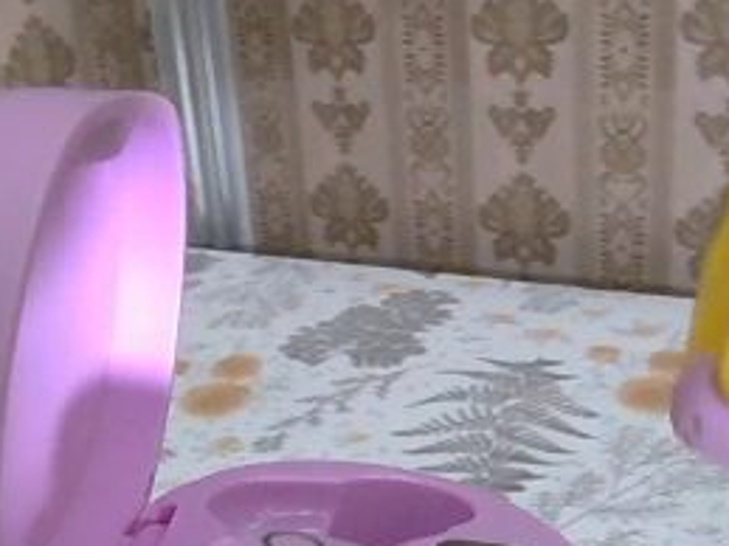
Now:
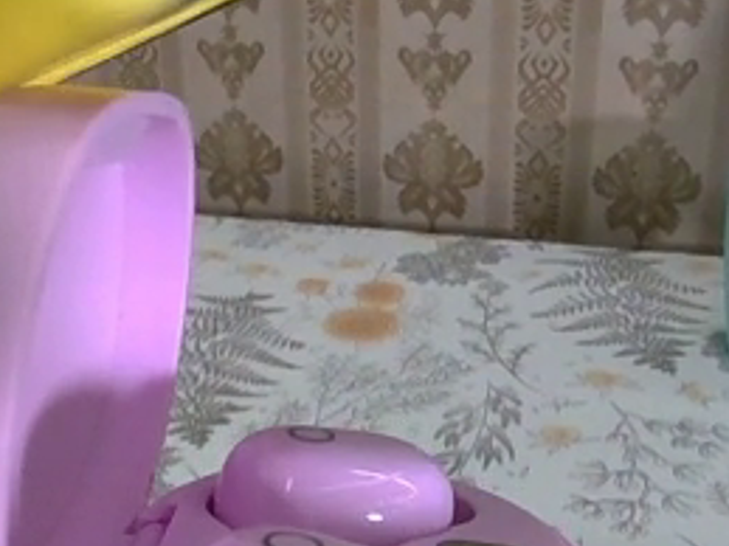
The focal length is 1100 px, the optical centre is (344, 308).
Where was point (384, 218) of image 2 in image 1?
[673, 284]
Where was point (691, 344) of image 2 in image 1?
out of view
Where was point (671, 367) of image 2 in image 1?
out of view
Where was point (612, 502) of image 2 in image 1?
out of view
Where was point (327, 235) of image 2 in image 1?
[617, 300]
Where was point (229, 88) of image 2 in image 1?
[518, 153]
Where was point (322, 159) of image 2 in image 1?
[610, 223]
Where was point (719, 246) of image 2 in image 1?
out of view
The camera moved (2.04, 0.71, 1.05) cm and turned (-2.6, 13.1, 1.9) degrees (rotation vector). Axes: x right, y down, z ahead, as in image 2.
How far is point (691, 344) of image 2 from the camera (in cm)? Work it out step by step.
Match in image 1: out of view, so can't triangulate
Depth: about 55.9 cm
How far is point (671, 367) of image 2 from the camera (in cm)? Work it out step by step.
Match in image 1: out of view, so can't triangulate
Depth: about 54.1 cm
